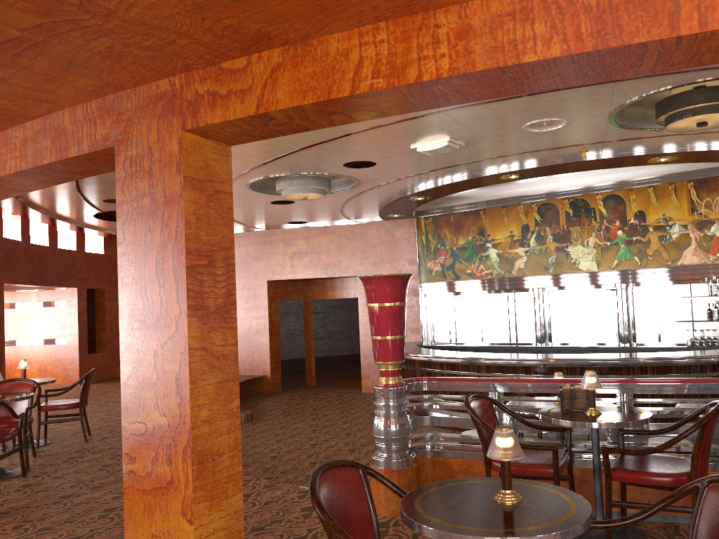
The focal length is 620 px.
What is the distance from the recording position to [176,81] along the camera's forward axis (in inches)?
85.8

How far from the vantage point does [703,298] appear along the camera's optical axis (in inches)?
383

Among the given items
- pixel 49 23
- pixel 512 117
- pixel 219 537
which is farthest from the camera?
pixel 512 117

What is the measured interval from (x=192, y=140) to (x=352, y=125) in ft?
13.6

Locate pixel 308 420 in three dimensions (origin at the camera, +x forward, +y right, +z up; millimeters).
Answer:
(10106, -826, -2304)

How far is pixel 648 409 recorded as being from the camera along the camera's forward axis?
395 centimetres

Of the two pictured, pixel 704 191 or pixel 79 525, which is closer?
pixel 79 525

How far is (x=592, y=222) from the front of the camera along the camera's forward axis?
1055cm

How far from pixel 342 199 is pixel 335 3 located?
28.7 ft

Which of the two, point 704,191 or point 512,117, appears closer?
point 512,117

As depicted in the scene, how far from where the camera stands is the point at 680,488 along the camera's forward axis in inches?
87.7

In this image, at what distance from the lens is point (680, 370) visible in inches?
298

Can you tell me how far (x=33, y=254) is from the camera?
11.7 meters

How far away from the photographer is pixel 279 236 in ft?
44.4

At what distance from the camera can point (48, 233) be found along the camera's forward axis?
12250 millimetres

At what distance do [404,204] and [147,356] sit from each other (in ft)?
29.2

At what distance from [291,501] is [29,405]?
338 cm

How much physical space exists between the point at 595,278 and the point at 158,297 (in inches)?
375

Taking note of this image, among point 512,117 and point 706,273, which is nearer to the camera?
point 512,117

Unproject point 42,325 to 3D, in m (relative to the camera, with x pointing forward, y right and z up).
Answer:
(13.48, -6.86, -1.02)

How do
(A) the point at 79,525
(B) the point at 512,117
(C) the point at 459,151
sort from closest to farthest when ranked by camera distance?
(A) the point at 79,525 → (B) the point at 512,117 → (C) the point at 459,151

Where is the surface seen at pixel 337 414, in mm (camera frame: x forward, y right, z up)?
(10517, -374, -2303)

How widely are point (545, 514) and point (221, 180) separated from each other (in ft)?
5.32
